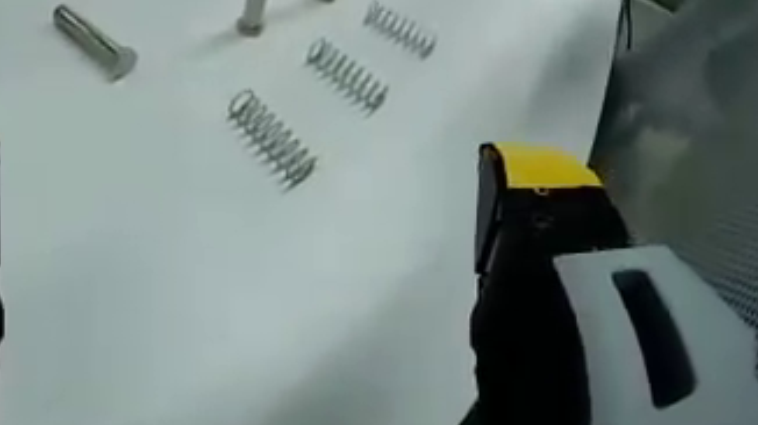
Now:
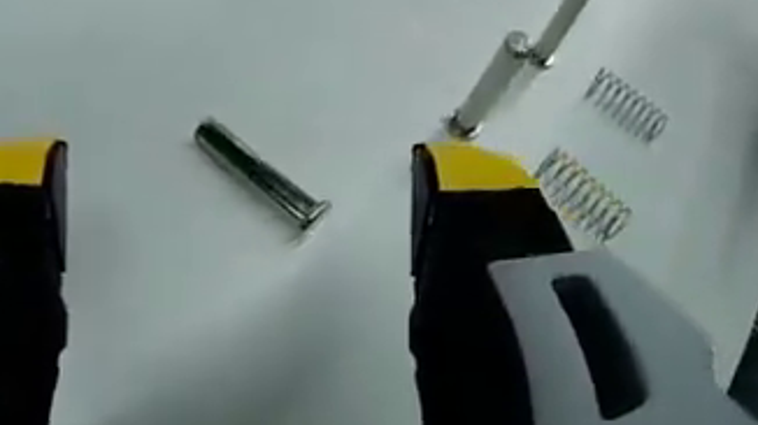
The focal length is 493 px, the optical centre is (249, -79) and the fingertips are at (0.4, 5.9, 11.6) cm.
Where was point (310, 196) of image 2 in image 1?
[123, 46]
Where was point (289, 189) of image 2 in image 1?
[112, 43]
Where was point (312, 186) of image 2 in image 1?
[130, 49]
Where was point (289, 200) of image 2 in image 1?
[111, 49]
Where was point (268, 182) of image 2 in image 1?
[99, 40]
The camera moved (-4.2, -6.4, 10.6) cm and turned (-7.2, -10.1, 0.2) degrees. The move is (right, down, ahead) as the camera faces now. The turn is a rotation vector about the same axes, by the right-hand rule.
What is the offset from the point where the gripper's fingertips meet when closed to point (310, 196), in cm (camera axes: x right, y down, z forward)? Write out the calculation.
Same point in image 1: (123, 46)
Lens distortion: too large to triangulate
Depth by eye ≈ 15.7 cm
Right of the camera ≈ 2.2 cm
Down from the camera ≈ 9.9 cm
Offset = (right, down, depth) - fingertips = (2.2, 9.9, 15.7) - (0.4, 5.9, 11.6) = (1.8, 4.0, 4.1) cm
If I closed now, would that point be between the fingertips? no
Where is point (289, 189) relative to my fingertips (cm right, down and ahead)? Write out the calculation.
Same point in image 1: (112, 43)
Lens distortion: too large to triangulate
Depth by eye ≈ 15.7 cm
Right of the camera ≈ 1.4 cm
Down from the camera ≈ 9.6 cm
Offset = (right, down, depth) - fingertips = (1.4, 9.6, 15.7) - (0.4, 5.9, 11.6) = (1.0, 3.7, 4.1) cm
If I closed now, would that point be between the fingertips? no
